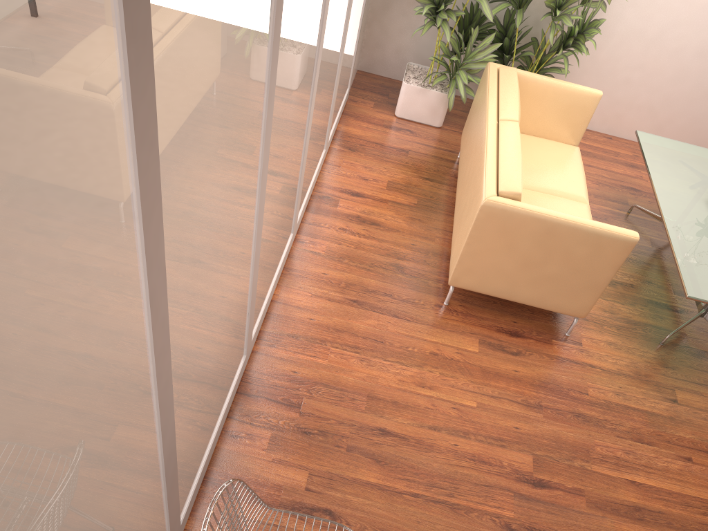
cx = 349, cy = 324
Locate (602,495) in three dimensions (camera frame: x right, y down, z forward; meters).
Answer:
(1.27, 0.85, 3.06)

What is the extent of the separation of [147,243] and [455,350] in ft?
8.28

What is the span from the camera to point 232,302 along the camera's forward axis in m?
2.40

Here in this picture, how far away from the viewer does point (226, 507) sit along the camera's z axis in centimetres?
182

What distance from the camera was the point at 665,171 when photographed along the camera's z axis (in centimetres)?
427

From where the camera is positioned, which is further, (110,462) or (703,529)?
(703,529)

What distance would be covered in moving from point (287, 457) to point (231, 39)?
1.92 meters

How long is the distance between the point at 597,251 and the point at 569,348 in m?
0.68

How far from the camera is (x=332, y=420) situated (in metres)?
3.07

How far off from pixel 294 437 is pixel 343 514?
448mm

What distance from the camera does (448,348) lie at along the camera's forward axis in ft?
11.6

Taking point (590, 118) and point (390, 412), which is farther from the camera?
point (590, 118)

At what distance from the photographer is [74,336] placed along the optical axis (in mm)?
1041

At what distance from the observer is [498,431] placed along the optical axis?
3.21 meters

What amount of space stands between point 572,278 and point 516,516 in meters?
1.38

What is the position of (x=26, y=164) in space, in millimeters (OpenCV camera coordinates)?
(-409, -204, 774)

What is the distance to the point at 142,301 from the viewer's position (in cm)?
134

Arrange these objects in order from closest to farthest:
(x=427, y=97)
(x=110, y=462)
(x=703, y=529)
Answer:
(x=110, y=462) → (x=703, y=529) → (x=427, y=97)

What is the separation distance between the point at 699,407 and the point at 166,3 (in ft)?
11.9

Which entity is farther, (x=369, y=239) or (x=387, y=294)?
(x=369, y=239)

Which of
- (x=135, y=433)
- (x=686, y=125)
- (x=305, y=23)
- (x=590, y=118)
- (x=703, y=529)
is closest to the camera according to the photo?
(x=135, y=433)

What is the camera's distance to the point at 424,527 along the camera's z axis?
9.09 feet

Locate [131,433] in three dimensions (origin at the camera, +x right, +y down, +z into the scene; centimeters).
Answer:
(-54, 27, 150)
